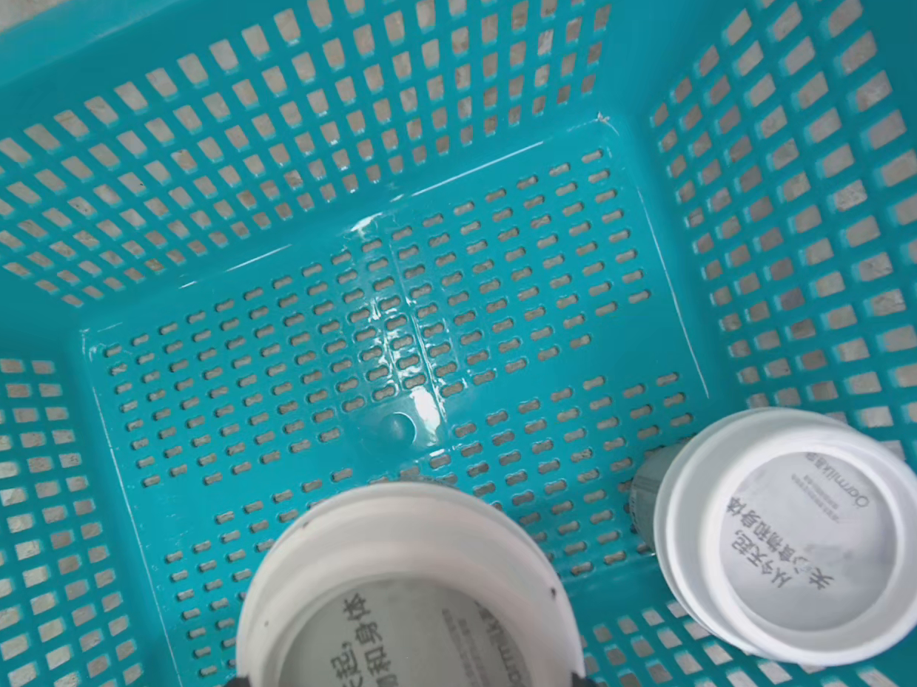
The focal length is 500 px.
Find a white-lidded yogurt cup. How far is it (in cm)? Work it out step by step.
Pixel: (414, 659)
Endpoints: (236, 659), (582, 659)
Size in pixels = 582 - 236 = 346 px
Physical size ≈ 6.0 cm
Distance = focal length · physical size / size in pixels = 500 · 6.0 / 346 = 8.7 cm
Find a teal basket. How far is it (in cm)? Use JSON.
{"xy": [310, 224], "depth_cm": 22.3}
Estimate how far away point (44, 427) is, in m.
0.22
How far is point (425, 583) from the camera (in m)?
0.09
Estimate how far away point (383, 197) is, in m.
0.22
